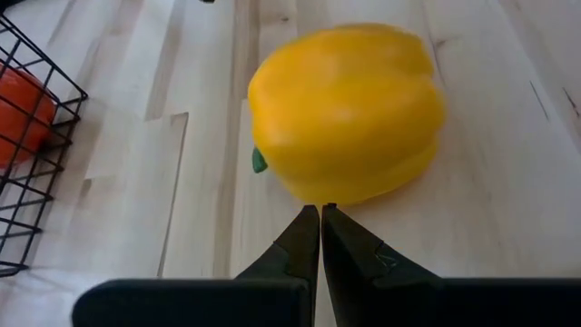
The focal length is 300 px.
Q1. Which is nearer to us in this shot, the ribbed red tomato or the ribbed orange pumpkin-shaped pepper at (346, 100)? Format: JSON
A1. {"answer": "ribbed orange pumpkin-shaped pepper"}

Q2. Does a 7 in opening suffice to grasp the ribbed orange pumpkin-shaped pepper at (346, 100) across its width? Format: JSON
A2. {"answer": true}

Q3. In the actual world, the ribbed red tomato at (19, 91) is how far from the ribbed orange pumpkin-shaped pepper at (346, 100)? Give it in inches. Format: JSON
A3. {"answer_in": 10.2}

